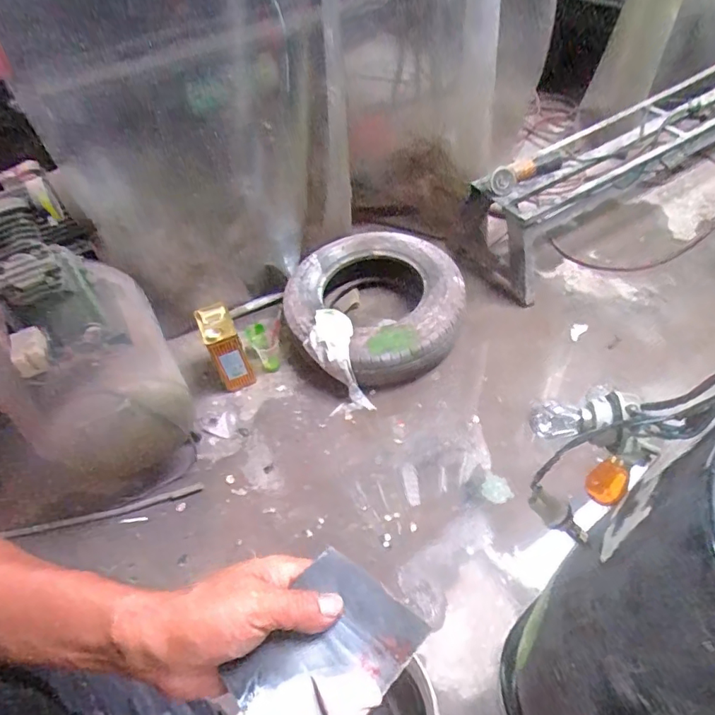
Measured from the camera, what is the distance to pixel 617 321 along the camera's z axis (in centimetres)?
187.9

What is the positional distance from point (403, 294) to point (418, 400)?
512 mm

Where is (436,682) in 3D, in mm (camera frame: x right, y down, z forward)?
(181, 742, 1139)

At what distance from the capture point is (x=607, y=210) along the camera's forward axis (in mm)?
2190

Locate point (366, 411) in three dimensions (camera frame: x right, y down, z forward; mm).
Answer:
(29, 175, 1612)

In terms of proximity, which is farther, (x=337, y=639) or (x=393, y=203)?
(x=393, y=203)

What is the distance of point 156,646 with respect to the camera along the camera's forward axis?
11.59 inches

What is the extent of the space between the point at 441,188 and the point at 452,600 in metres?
1.752

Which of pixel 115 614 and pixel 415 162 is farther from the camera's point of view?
pixel 415 162

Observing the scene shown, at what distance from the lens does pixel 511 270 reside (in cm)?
184.4

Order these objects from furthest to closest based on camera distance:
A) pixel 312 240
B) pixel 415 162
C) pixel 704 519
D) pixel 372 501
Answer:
1. pixel 415 162
2. pixel 312 240
3. pixel 372 501
4. pixel 704 519

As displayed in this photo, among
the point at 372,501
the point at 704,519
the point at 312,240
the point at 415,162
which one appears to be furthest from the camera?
the point at 415,162

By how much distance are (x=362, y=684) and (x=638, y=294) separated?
2028 millimetres

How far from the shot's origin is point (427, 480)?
1.501 metres

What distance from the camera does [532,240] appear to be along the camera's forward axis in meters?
2.032

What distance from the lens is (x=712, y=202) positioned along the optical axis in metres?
2.247

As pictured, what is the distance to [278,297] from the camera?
192.9cm

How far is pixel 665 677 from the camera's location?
232mm

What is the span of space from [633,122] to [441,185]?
83.9 centimetres

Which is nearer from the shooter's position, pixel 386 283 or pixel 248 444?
pixel 248 444

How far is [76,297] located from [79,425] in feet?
0.979

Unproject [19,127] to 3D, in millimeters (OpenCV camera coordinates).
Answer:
(-957, -651, 1412)

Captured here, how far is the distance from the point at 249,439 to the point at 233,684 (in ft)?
4.270
